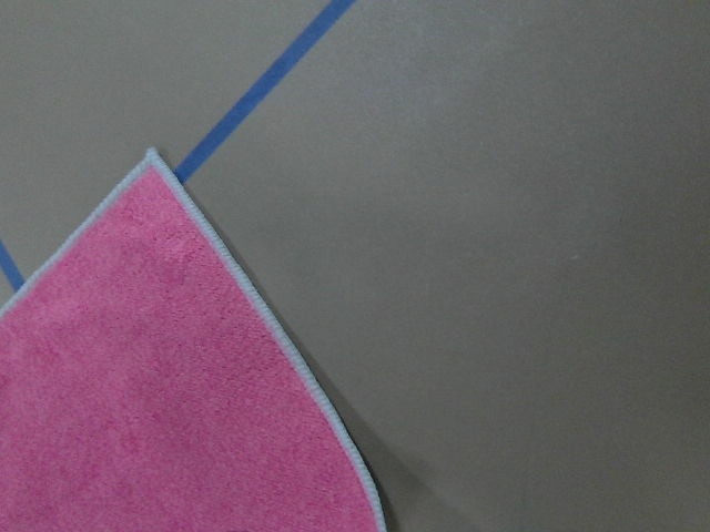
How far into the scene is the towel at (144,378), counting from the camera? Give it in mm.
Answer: Roughly 243 millimeters.
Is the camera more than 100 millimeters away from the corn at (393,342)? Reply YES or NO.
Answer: No corn visible.
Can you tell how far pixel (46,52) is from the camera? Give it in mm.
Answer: Roughly 282 millimeters.
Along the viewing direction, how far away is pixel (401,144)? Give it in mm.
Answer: Roughly 221 millimeters.
